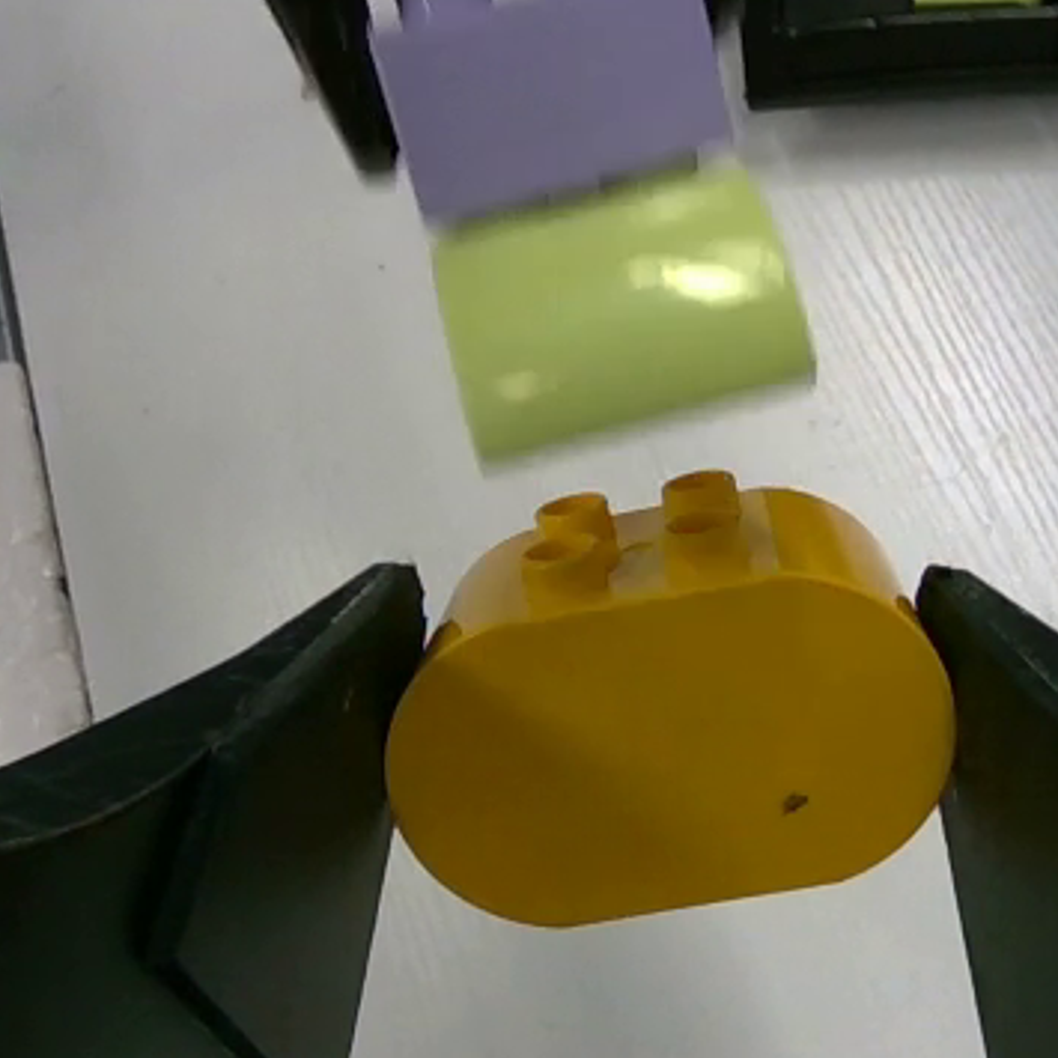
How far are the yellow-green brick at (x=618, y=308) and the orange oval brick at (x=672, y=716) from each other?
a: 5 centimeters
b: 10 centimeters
a: 5 centimeters
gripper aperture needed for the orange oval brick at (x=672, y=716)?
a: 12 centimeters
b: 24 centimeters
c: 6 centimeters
c: 6 centimeters
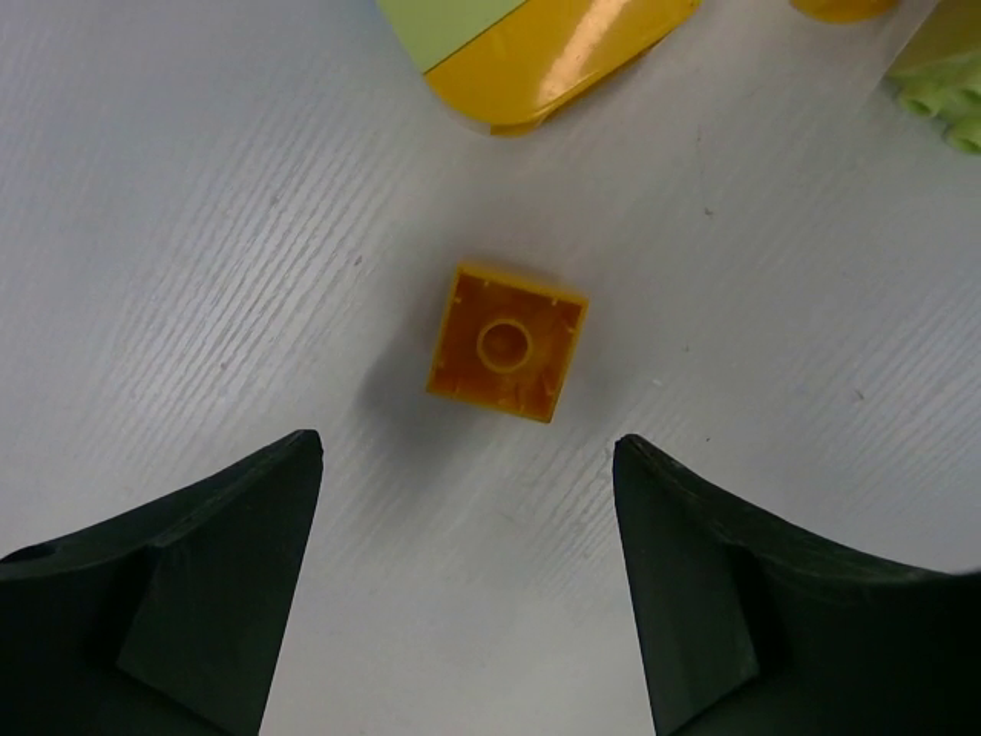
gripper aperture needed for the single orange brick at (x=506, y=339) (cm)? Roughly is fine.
3 centimeters
